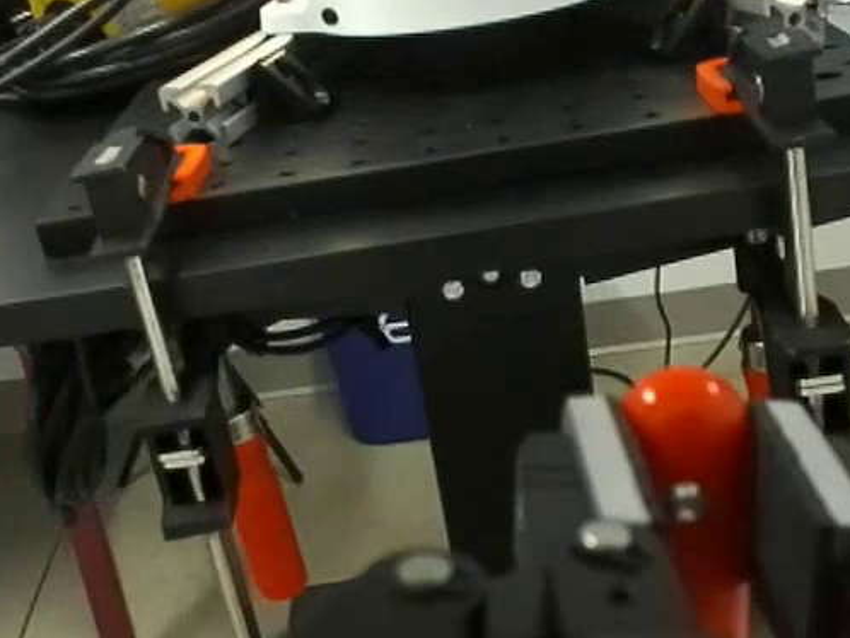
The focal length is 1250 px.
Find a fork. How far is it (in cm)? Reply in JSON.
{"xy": [693, 418], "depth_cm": 16.4}
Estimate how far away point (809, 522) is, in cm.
14.2
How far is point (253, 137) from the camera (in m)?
0.474
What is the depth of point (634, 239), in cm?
39.1
